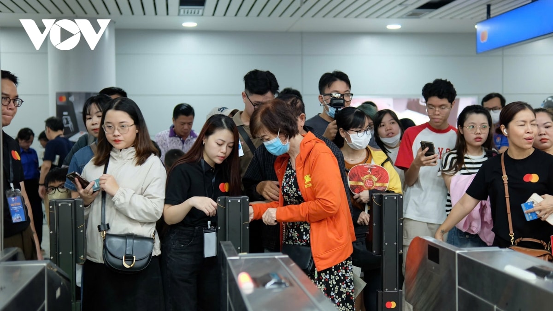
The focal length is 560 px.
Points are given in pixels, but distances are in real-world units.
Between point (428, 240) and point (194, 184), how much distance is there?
1271 millimetres

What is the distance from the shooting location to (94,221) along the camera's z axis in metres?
2.96

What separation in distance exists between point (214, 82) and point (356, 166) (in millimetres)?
5594

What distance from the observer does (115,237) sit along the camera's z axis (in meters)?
2.81

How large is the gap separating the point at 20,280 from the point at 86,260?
3.10 ft

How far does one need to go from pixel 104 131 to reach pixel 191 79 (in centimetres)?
584

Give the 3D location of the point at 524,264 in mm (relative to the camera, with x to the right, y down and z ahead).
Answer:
(977, 429, 2201)

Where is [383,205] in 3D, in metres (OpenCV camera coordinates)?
(0.58, 0.27, 3.02)

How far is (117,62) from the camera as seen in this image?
8.57m

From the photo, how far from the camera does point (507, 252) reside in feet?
7.91

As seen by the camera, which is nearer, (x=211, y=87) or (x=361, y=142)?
(x=361, y=142)

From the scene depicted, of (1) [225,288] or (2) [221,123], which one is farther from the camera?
(2) [221,123]

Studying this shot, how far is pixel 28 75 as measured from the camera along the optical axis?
548 centimetres

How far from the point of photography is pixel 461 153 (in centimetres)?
386

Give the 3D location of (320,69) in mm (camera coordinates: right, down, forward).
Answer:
(702, -1375, 8906)

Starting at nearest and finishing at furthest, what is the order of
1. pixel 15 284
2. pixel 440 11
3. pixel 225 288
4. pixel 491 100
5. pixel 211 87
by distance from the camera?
pixel 15 284
pixel 225 288
pixel 491 100
pixel 440 11
pixel 211 87

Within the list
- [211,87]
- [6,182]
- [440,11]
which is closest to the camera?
[6,182]

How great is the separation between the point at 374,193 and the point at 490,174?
0.65 m

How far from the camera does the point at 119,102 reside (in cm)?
301

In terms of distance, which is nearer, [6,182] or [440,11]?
[6,182]

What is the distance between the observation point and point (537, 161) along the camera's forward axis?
304 cm

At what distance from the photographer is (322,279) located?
9.44 ft

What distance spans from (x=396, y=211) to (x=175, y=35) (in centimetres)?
643
